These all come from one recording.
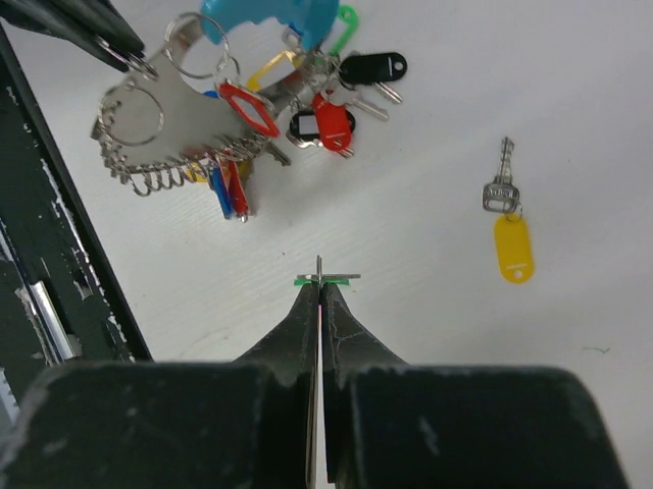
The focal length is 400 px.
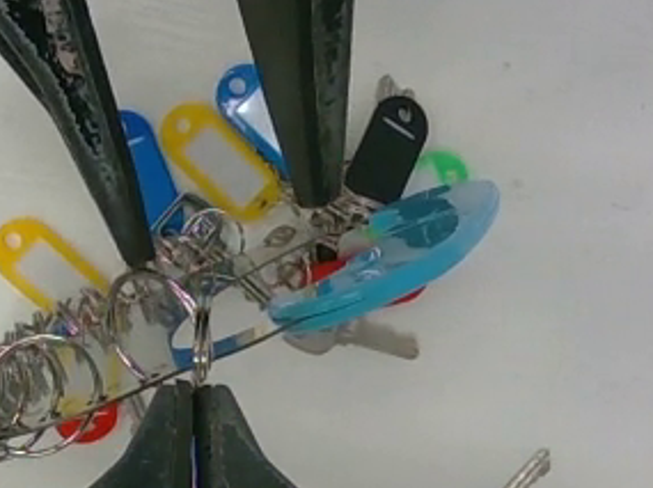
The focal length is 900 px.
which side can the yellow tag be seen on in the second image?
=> left
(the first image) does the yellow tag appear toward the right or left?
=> right
